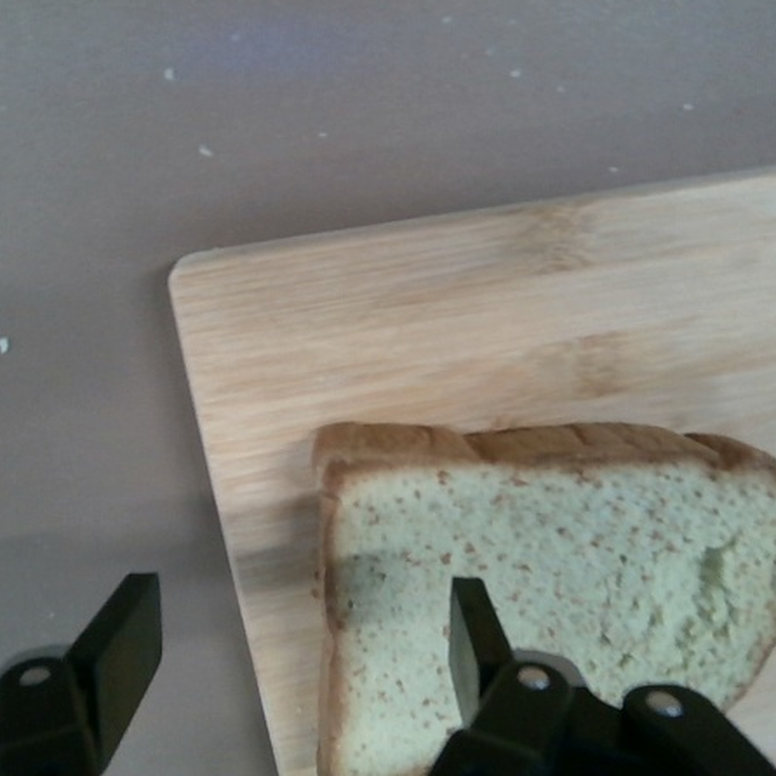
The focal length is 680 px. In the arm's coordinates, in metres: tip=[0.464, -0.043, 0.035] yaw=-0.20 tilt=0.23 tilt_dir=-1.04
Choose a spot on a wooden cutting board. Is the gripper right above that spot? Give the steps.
Wooden cutting board: at (735, 307)
Spot straight below the gripper: (299, 546)
Gap right in the picture ~ 0.124 m
Gap up in the picture ~ 0.065 m
Picture right, in the arm's axes = (cos(yaw), sin(yaw)) = (cos(-0.20), sin(-0.20)) = (0.980, -0.199)
Picture up, in the arm's axes = (-sin(yaw), cos(yaw)) = (0.199, 0.980)
Move = gap right * picture right + gap up * picture up = 0.124 * (0.980, -0.199) + 0.065 * (0.199, 0.980) = (0.134, 0.039) m
Target = tip + move = (0.464, -0.043) + (0.134, 0.039) = (0.598, -0.004) m
Length of the move = sqrt(0.134**2 + 0.039**2) = 0.140 m
Lined up (within 0.02 m)? 0.140 >= 0.02, so no
